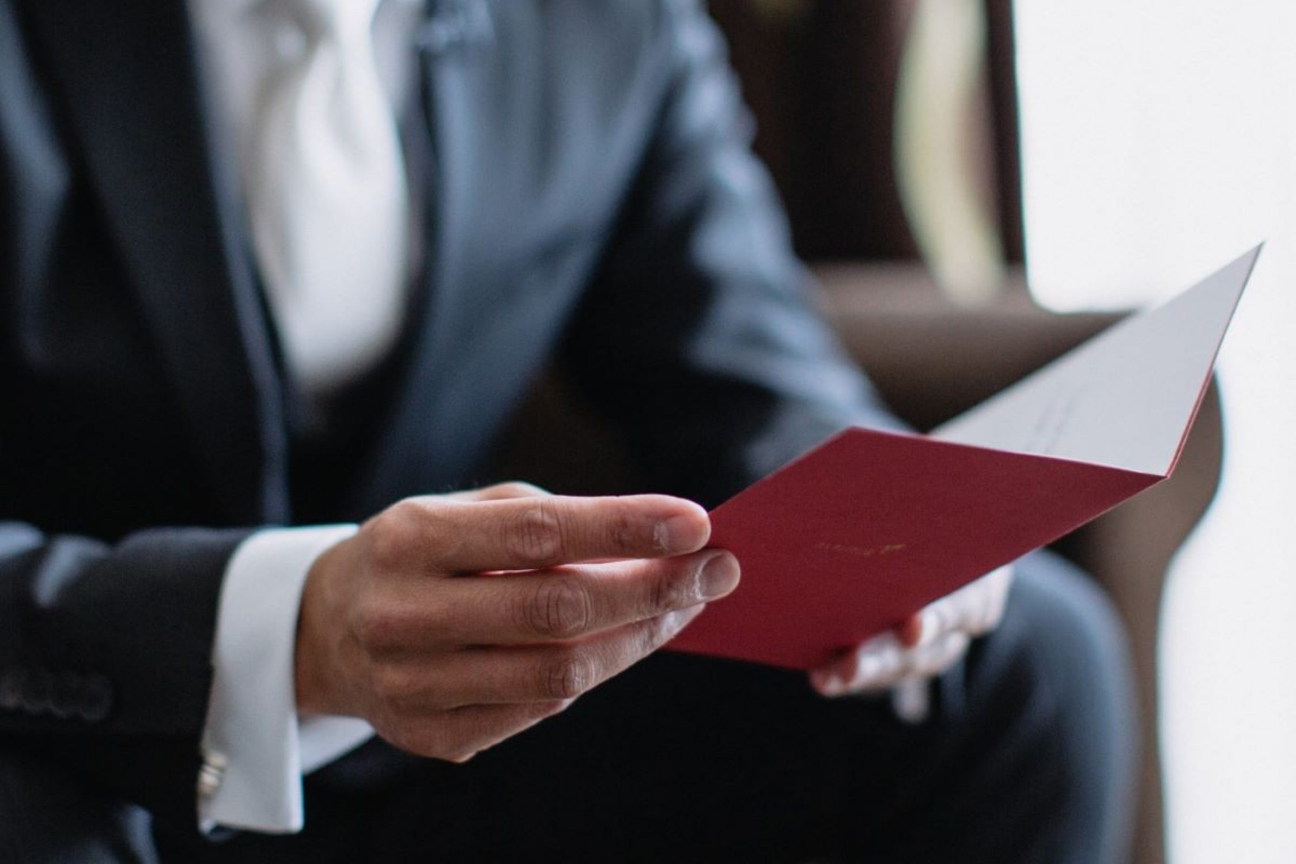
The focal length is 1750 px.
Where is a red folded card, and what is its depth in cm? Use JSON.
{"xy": [960, 486], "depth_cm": 56.8}
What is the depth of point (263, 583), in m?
0.679
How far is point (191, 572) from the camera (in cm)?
69.1
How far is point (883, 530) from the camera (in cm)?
58.8
